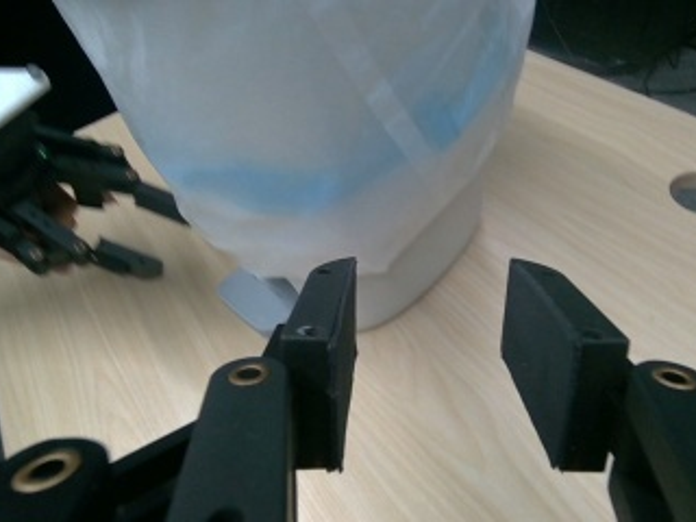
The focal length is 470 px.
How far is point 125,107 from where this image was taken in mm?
216

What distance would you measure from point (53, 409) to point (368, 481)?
234 mm

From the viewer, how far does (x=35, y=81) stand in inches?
10.87

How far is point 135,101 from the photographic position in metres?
0.20

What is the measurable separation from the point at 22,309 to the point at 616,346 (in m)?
0.47

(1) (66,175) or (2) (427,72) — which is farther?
(1) (66,175)

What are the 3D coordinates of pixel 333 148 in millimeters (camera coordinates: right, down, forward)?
(-5, -46, 197)

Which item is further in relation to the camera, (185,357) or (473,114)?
(185,357)

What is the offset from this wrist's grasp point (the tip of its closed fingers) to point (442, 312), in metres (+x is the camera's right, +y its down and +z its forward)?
(0.050, 0.030, 0.221)

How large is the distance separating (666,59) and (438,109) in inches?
73.06

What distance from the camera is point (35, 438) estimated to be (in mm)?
338

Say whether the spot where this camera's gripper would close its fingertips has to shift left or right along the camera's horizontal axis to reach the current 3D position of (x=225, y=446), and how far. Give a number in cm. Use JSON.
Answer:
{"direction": "left", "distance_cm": 3.2}

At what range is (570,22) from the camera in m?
1.58

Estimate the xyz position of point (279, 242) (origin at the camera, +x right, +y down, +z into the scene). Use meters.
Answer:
(-0.034, -0.009, 0.244)

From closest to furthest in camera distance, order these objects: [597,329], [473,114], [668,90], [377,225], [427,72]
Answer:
1. [597,329]
2. [427,72]
3. [473,114]
4. [377,225]
5. [668,90]

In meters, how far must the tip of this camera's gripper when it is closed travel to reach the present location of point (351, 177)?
0.11

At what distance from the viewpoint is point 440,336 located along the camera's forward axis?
0.32 meters

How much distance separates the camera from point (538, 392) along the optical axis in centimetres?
8.2

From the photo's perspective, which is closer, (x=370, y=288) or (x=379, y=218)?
(x=379, y=218)

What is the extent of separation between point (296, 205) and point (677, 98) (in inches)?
66.70

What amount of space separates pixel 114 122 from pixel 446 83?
52.2 cm

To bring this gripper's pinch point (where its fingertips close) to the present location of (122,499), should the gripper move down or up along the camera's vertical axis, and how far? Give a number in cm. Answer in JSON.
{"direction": "down", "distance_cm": 2.4}

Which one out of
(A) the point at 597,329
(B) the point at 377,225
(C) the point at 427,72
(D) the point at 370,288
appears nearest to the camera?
(A) the point at 597,329

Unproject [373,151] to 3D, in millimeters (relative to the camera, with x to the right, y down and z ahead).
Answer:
(11, -47, 203)

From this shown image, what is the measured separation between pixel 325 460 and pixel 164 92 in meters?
0.16

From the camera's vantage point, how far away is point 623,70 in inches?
60.35

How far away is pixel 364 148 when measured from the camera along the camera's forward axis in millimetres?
201
